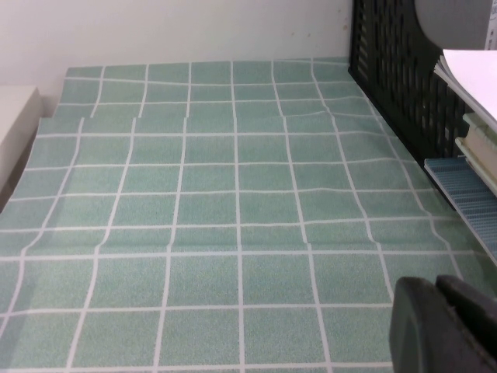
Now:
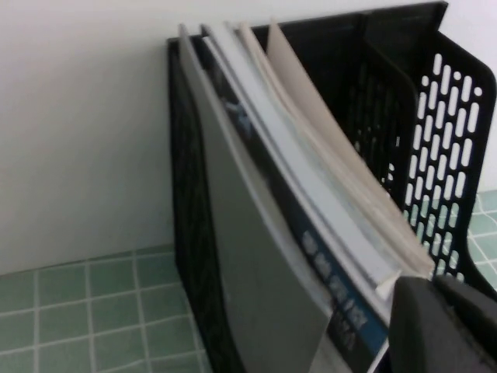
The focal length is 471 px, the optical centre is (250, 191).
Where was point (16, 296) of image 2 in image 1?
[216, 76]
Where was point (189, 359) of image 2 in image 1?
[367, 118]
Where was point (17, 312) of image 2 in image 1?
[216, 85]
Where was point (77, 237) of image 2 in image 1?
[269, 24]
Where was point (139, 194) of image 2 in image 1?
out of view
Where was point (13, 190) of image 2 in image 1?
out of view
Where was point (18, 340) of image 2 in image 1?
[218, 98]
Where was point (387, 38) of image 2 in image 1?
out of view
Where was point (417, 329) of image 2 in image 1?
on the gripper
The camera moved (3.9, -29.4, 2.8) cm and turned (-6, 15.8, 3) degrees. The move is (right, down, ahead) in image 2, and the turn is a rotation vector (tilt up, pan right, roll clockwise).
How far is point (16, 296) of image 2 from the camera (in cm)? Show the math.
In image 1: (216, 76)
Lens distortion: small
Without the rotation = (216, 76) rotated by (6, -15.8, -3) degrees = (67, 18)
Parallax in y = 18 − 296 = -278 px
Pixels from centre = 18 − 191 = -173 px
Depth = (focal length × move down − pixels from centre × move ahead) / parallax = (471 × (-29.4) − (-173) × 2.8) / (-278) = (-13847.4 − (-484.4)) / (-278) = -13363 / (-278) = 48.1 cm
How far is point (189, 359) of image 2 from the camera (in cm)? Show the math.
In image 1: (367, 118)
Lens distortion: small
Without the rotation = (367, 118) rotated by (6, -15.8, -3) degrees = (231, 66)
Parallax in y = 66 − 359 = -293 px
Pixels from centre = 66 − 191 = -125 px
Depth = (focal length × move down − pixels from centre × move ahead) / parallax = (471 × (-29.4) − (-125) × 2.8) / (-293) = (-13847.4 − (-350)) / (-293) = -13497.4 / (-293) = 46.1 cm
